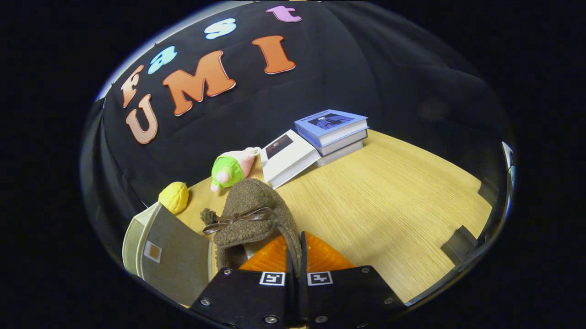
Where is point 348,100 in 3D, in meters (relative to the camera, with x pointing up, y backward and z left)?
(0.457, -0.728, -0.289)

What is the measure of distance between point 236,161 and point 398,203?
1.496ft

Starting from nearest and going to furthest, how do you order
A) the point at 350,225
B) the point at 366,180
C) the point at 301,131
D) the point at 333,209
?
the point at 350,225
the point at 333,209
the point at 366,180
the point at 301,131

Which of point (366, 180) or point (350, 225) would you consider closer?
point (350, 225)

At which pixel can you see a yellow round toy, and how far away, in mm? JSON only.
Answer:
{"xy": [174, 197], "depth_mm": 439}

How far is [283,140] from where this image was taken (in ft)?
1.81

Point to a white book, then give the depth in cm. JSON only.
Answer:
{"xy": [288, 157], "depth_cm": 43.0}

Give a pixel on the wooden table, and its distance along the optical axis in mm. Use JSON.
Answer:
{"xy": [388, 205], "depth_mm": 231}

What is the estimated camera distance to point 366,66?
0.58 metres

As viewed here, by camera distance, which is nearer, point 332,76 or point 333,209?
point 333,209

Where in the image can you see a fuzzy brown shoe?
(249, 208)

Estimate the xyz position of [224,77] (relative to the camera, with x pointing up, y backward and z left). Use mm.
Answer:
(521, -532, 357)

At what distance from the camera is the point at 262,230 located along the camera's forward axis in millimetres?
117

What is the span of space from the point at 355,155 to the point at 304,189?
0.19 meters

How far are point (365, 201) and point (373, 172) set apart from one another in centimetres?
10.1

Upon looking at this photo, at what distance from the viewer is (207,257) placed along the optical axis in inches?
8.97

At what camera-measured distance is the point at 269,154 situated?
52.6 centimetres

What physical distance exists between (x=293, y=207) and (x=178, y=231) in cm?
25.9

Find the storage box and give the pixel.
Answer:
(171, 254)

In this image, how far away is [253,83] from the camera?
59.6 cm

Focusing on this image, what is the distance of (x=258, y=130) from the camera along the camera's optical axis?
72.6cm

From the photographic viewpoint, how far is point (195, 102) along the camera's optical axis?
0.55m
